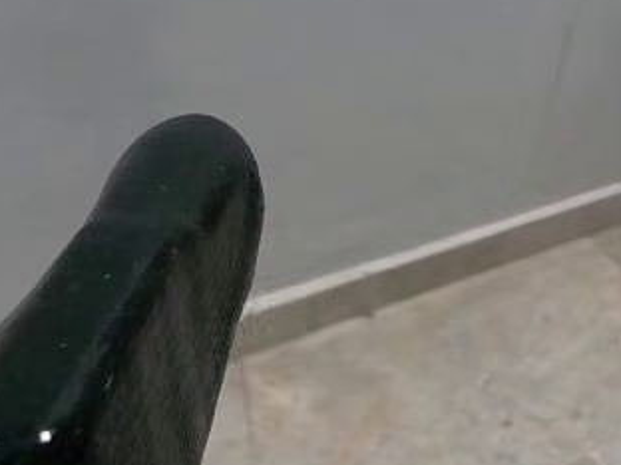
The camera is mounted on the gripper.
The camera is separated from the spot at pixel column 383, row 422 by 94.1 cm.
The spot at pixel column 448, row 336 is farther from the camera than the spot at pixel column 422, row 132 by 16.1 cm.
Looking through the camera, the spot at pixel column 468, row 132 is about 88.6 cm away.
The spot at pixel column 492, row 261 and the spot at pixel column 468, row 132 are 25.2 cm apart.
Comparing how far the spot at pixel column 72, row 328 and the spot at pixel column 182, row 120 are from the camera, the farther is the spot at pixel column 182, row 120.
